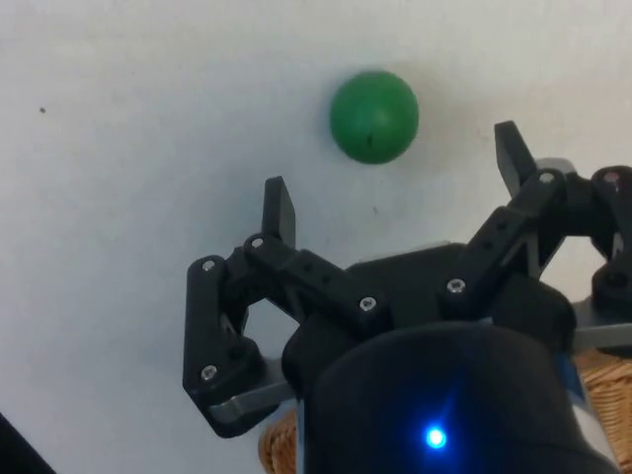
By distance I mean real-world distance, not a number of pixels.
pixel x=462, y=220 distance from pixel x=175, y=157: 169mm
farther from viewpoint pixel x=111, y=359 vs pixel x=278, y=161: pixel x=111, y=359
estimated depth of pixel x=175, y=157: 335mm
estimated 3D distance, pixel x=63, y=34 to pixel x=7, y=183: 102mm
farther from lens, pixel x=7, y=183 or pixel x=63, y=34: pixel x=7, y=183
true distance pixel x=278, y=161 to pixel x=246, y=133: 24mm
